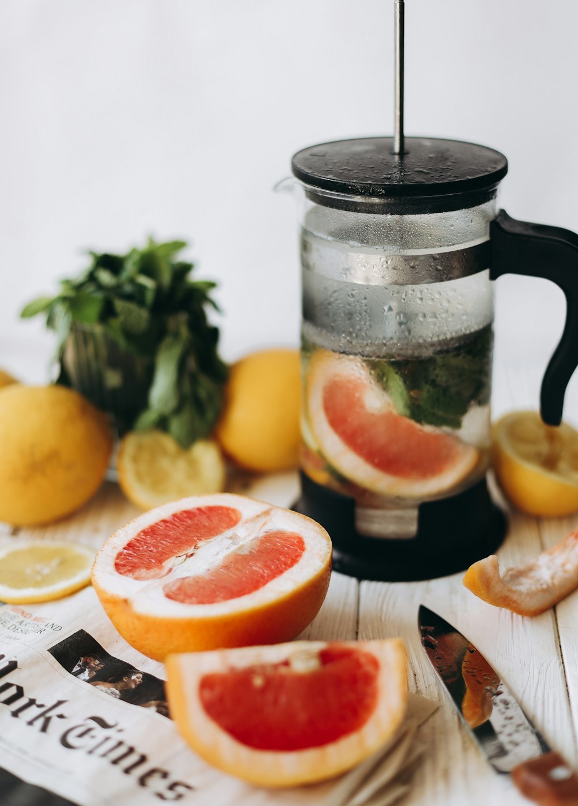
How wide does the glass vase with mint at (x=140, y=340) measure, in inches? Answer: Close to 4.8 in.
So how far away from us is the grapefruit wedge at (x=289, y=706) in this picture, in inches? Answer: The depth is 20.5 in.
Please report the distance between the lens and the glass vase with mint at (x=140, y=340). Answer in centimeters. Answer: The glass vase with mint at (x=140, y=340) sits about 72.3 cm away.
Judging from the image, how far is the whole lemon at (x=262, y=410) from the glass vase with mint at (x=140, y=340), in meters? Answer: Around 0.078 m.
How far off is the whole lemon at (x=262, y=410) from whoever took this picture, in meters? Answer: 0.728 m, roughly.
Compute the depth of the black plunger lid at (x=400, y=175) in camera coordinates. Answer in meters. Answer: The camera is 0.589 m from the black plunger lid at (x=400, y=175).
